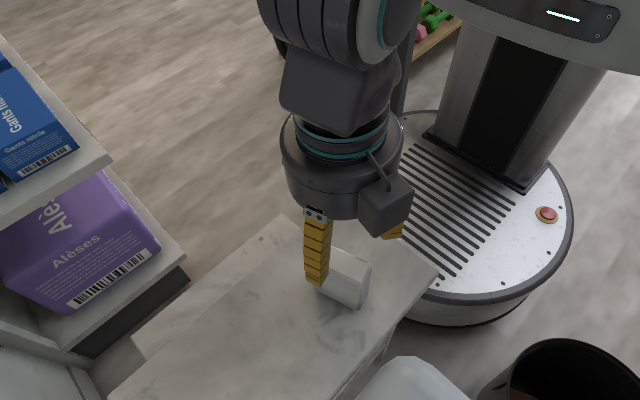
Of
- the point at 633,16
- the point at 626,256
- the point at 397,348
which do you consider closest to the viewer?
the point at 633,16

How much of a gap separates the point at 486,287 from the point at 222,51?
150.9 centimetres

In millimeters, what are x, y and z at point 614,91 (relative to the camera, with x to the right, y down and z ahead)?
(1130, -416, 1405)

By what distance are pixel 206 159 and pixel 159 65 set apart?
2.164 ft

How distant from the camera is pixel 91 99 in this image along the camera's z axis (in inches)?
60.70

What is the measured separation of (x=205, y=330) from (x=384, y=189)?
0.343m

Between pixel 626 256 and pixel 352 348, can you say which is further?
pixel 626 256

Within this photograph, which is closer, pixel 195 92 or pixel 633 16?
pixel 633 16

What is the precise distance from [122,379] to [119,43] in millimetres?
1564

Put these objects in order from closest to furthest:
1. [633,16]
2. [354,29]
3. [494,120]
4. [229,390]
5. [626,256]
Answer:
1. [354,29]
2. [633,16]
3. [229,390]
4. [494,120]
5. [626,256]

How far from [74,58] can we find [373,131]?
2.014 meters

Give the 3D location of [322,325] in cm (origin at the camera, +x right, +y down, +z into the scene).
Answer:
(0.3, 15.9, 46.3)

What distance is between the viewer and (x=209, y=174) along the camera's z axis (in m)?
1.271

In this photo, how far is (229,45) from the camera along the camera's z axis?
5.641ft

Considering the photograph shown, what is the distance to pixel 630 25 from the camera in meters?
0.319

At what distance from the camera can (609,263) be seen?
101.2 cm

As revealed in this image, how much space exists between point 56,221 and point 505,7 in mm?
879

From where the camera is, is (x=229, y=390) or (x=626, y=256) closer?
(x=229, y=390)

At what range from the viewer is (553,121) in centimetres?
70.8

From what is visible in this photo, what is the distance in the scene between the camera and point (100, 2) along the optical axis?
2.027 m

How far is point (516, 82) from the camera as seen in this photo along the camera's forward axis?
28.02 inches

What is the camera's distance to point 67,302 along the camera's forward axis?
82.1cm

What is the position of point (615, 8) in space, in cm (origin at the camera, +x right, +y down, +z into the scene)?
(25.4, -16.5, 31.5)
